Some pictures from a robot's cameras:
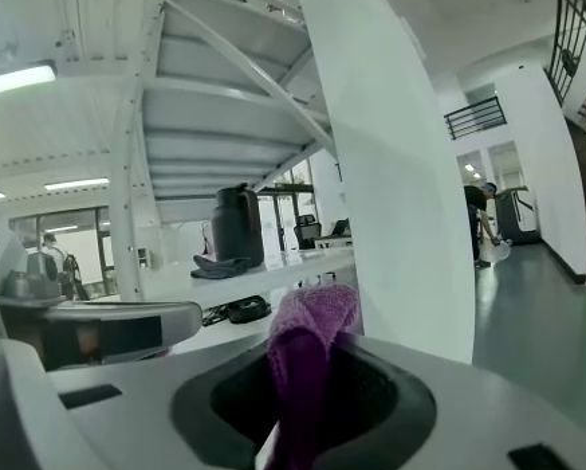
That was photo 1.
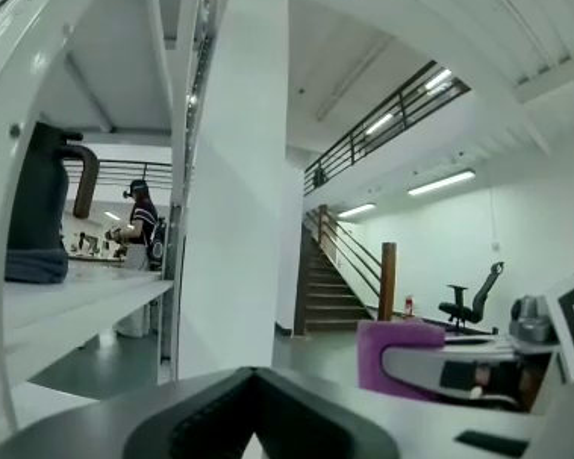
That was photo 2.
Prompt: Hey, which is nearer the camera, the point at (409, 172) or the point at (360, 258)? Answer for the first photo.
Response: The point at (409, 172).

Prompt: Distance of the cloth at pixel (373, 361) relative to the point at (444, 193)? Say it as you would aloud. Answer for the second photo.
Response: Four hundred forty centimetres.

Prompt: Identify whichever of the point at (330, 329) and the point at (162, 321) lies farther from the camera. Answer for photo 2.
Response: The point at (330, 329).

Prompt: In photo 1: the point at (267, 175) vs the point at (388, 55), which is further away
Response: The point at (267, 175).

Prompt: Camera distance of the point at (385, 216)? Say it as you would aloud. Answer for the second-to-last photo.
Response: Thirty-four centimetres.

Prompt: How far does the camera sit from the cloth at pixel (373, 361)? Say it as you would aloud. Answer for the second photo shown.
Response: Eighteen centimetres.

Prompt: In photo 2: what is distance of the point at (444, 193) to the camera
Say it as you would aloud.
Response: Three hundred sixty-two centimetres.

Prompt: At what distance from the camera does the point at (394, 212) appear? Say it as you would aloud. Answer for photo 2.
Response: Four hundred forty-nine centimetres.

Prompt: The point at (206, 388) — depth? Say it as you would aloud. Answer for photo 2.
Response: Seven centimetres.

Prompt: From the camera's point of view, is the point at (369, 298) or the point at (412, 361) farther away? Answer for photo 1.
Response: The point at (369, 298).

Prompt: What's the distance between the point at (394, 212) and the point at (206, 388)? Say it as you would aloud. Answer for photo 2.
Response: Four hundred ninety-five centimetres.

